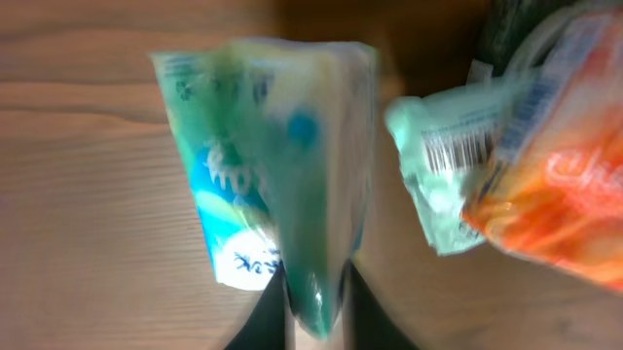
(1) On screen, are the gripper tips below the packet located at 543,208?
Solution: Yes.
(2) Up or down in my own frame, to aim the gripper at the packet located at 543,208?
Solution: Go up.
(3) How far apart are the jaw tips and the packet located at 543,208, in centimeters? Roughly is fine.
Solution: 8 centimeters away.
